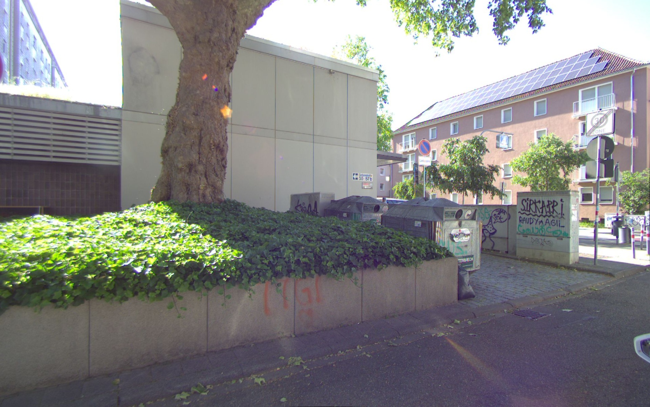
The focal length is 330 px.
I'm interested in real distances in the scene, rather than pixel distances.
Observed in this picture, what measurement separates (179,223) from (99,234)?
1181 millimetres

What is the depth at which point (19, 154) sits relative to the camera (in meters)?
9.00

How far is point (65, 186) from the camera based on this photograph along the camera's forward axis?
10204 mm

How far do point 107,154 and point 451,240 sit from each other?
9.96 meters

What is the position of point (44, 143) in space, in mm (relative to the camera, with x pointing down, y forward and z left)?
(-1856, 10317, 8766)

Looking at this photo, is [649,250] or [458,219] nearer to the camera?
[458,219]

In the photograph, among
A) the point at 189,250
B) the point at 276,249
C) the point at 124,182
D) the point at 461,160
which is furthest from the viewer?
the point at 461,160

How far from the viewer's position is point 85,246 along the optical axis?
3.24 metres

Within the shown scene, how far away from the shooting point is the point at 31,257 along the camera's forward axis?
306cm

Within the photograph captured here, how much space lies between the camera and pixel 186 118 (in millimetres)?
6578

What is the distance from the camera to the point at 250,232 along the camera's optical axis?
4.88 meters

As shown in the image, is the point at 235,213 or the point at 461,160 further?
the point at 461,160

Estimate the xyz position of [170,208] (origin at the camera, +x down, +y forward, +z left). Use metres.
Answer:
(0.03, 5.95, 2.81)

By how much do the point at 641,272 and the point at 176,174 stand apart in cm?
1084

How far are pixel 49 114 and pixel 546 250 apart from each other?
46.8ft

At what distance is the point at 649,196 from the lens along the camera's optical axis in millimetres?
26620

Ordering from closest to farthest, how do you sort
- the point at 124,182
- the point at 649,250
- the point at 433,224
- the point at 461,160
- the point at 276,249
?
the point at 276,249, the point at 433,224, the point at 124,182, the point at 649,250, the point at 461,160

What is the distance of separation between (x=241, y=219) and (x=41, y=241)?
2925 millimetres

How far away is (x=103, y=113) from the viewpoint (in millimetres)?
9889

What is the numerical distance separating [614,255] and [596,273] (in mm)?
2941

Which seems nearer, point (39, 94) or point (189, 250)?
point (189, 250)

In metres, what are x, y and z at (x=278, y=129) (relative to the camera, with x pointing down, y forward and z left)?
(-2.82, 12.83, 1.90)

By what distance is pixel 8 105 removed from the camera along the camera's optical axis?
886cm
